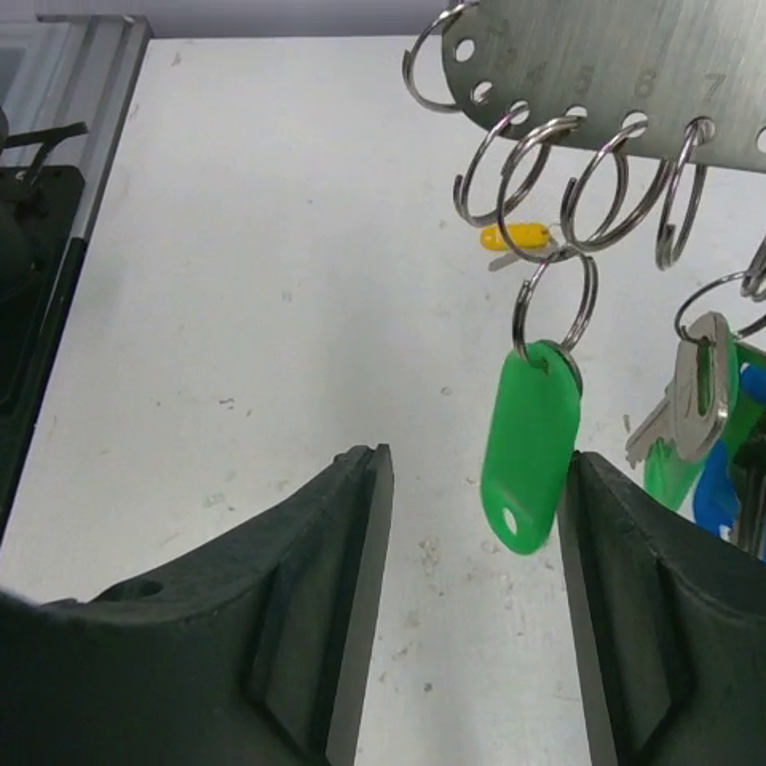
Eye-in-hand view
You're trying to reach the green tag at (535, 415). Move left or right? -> Right.
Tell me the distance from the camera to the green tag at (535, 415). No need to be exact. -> ~14 centimetres.
